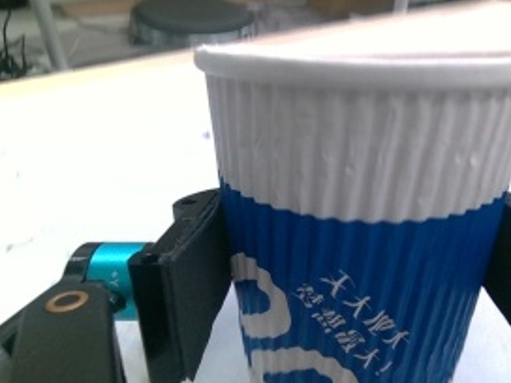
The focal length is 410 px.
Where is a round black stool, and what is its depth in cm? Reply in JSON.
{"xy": [175, 21], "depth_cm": 97.1}
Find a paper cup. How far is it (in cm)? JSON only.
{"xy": [365, 141], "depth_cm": 6.0}
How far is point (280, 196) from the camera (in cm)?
6.9
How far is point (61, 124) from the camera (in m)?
0.226
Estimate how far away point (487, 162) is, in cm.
6.8
